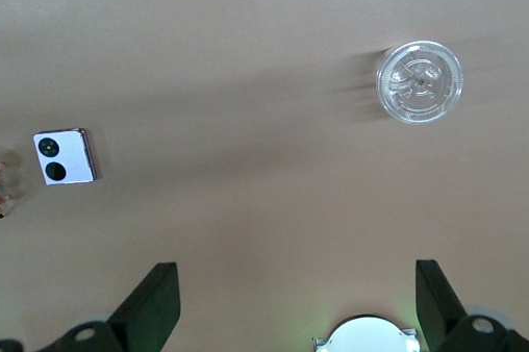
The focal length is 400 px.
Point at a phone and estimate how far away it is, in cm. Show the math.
Position in the image: (66, 156)
Endpoints: (58, 130), (71, 184)
Apparent size = √((71 − 58)² + (184 − 130)²) = 56 px
Actual size ≈ 8.7 cm
Distance from the camera = focal length × actual size / apparent size = 400 × 8.7 / 56 = 62.1 cm
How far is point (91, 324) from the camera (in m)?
0.109
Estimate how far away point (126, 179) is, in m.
0.645
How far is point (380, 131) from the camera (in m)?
0.624
